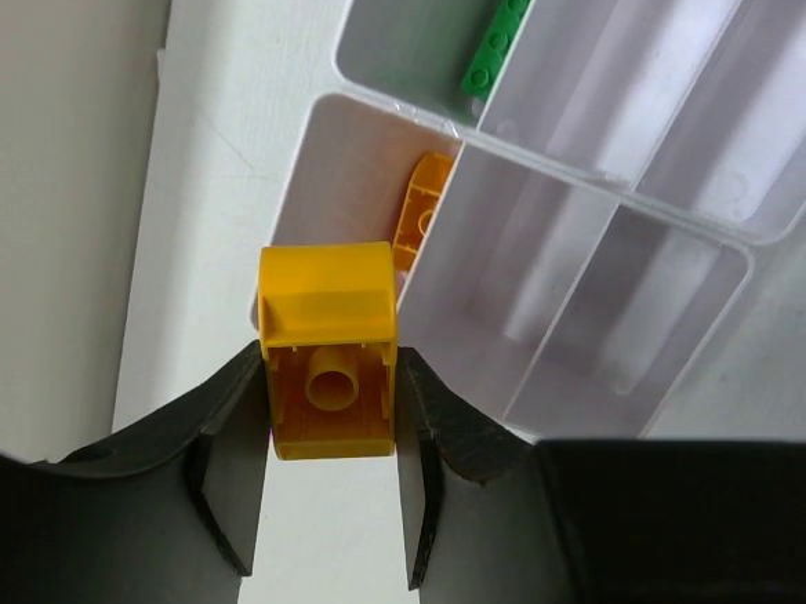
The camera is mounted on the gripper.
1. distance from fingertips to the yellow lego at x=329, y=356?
0.7 in away.
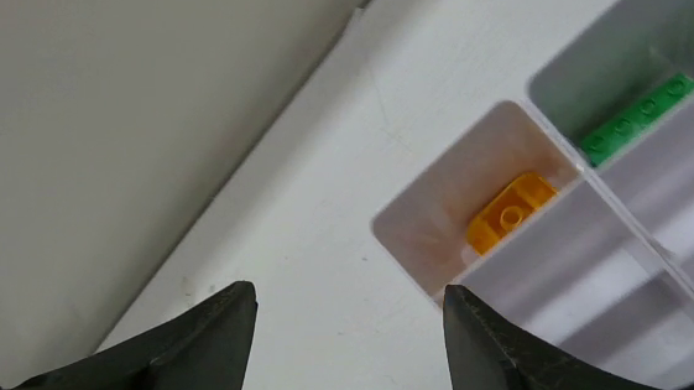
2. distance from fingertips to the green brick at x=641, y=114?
8.8 in away.
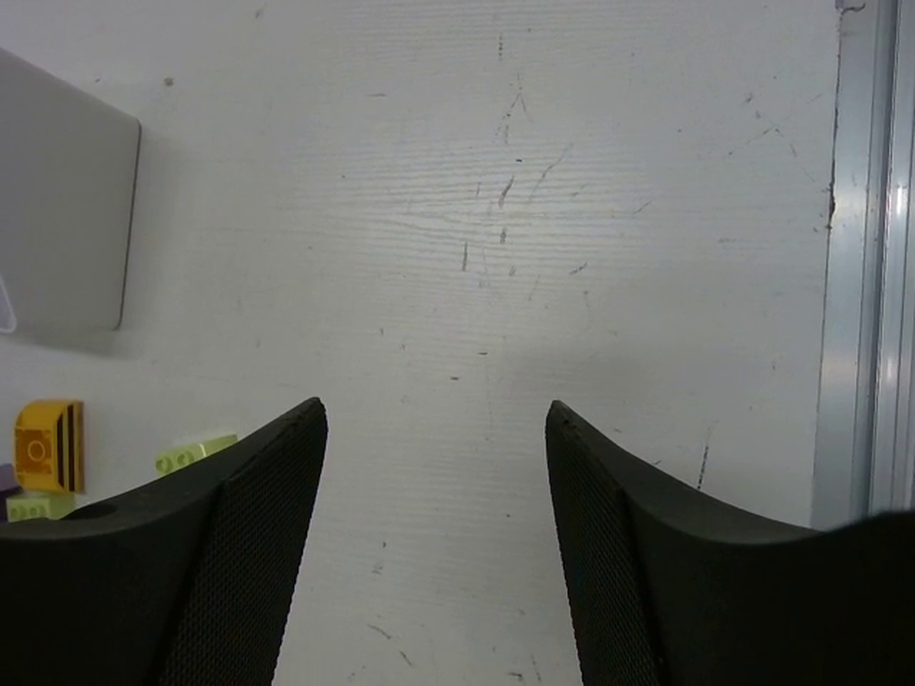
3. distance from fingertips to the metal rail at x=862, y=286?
9.9 in away.
